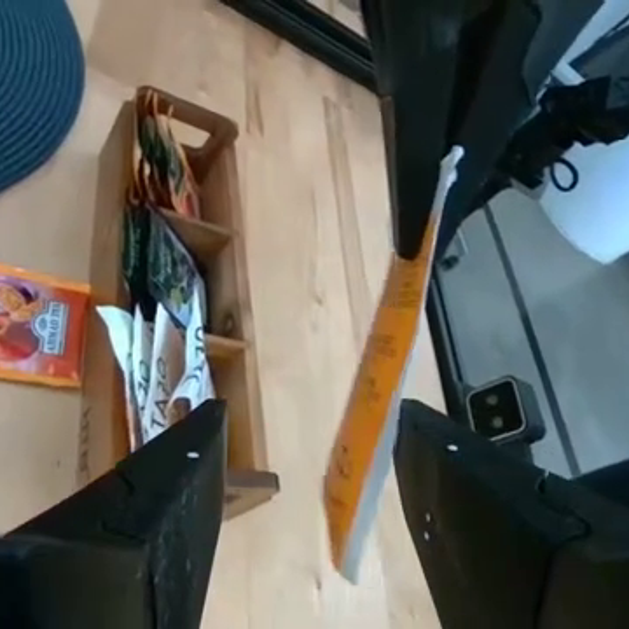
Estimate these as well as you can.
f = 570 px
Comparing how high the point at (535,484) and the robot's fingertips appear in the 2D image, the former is lower.
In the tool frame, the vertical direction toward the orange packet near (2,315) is down.
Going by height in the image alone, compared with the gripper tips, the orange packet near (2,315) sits higher.
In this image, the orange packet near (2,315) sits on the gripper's left.
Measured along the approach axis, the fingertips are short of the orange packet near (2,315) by 17.2 centimetres.
